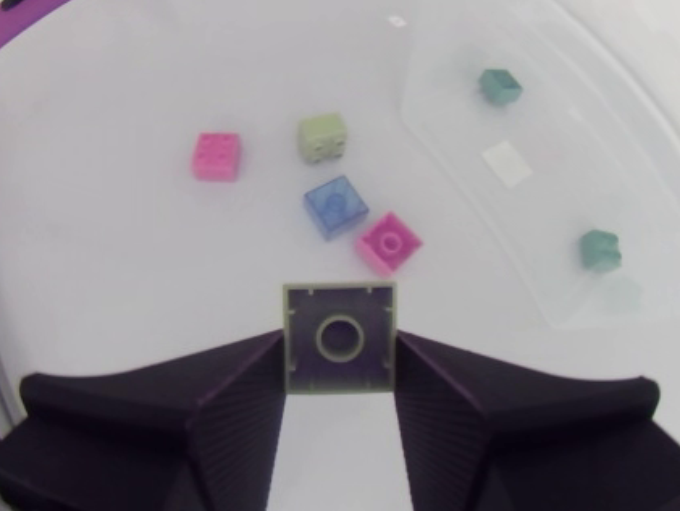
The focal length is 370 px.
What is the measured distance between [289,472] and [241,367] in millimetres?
179

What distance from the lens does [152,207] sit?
24.8cm

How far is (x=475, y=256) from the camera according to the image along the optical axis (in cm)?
26.3

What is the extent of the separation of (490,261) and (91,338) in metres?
0.30

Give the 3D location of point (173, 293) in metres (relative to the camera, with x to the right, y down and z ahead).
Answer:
(-0.112, 0.026, 0.230)

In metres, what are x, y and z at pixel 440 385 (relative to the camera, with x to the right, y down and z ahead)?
(0.018, 0.024, 0.063)

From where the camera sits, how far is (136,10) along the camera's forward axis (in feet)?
1.07

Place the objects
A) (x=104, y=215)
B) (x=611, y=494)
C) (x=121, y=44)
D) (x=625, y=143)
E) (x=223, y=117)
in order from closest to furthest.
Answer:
(x=611, y=494)
(x=104, y=215)
(x=223, y=117)
(x=121, y=44)
(x=625, y=143)

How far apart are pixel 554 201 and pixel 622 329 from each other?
0.14 metres

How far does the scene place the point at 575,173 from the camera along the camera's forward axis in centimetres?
30.7

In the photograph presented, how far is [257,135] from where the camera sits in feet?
0.91

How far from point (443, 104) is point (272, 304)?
0.23m

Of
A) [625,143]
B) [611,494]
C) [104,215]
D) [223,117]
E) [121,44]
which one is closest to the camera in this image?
[611,494]

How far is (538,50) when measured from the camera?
37.3 cm

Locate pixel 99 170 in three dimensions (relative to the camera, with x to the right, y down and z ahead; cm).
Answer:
(-20.1, -6.9, 25.3)

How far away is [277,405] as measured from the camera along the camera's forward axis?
90mm

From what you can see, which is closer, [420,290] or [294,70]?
[420,290]

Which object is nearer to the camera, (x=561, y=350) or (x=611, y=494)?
(x=611, y=494)

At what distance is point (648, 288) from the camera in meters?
0.28

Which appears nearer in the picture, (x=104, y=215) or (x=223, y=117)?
(x=104, y=215)

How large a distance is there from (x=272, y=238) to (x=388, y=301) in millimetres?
162

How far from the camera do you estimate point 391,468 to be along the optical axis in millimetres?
208

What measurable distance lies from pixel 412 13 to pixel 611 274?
1.173ft
